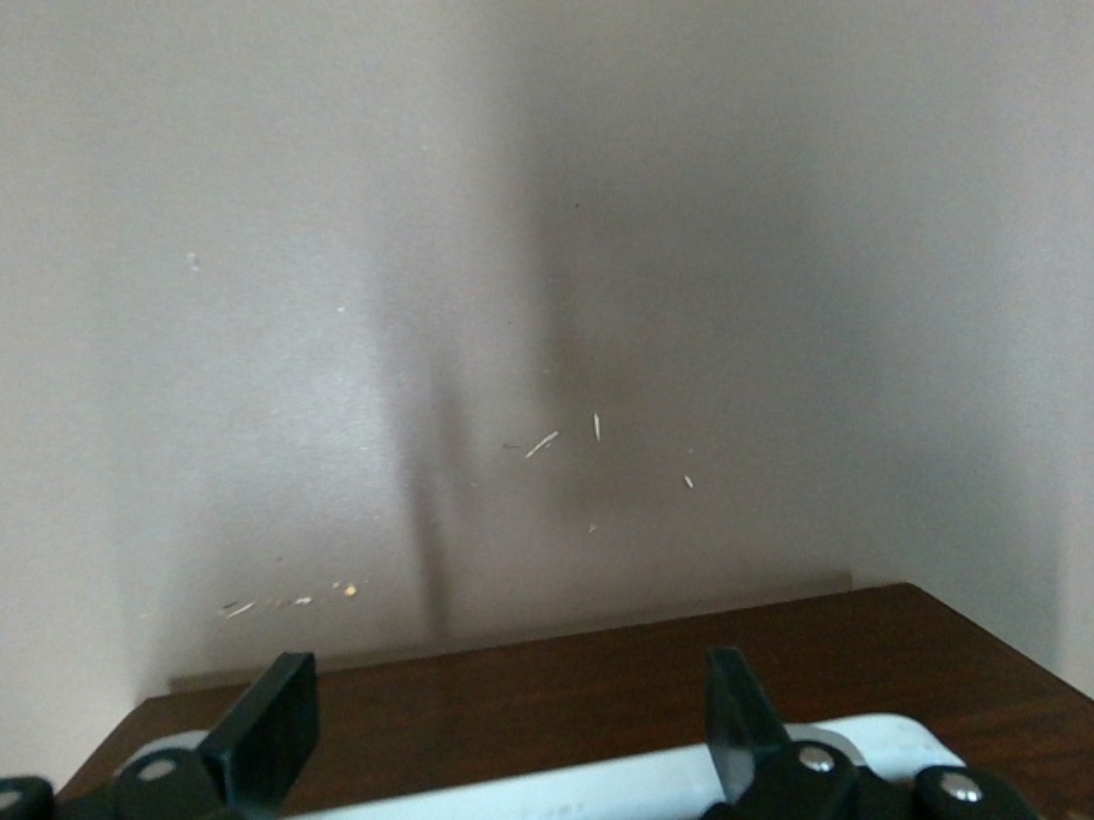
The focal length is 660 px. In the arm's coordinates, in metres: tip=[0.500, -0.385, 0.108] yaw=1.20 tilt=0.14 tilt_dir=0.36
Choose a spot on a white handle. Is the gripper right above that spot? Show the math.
White handle: pixel (597, 783)
Spot straight below the gripper: (502, 514)
Error right in the picture ≈ 0.019 m
Error up in the picture ≈ -0.023 m
Picture right, in the arm's axes = (cos(yaw), sin(yaw)) = (cos(1.20), sin(1.20)) = (0.362, 0.932)
Picture up, in the arm's axes = (-sin(yaw), cos(yaw)) = (-0.932, 0.362)
Move = error right × picture right + error up × picture up = 0.019 × (0.362, 0.932) + (-0.023) × (-0.932, 0.362) = (0.028, 0.009) m
Target = tip + move = (0.500, -0.385) + (0.028, 0.009) = (0.528, -0.376) m
Length of the move = √(0.028² + 0.009²) = 0.029 m
Lined up (within 0.02 m)? 0.029 ≥ 0.02, so no
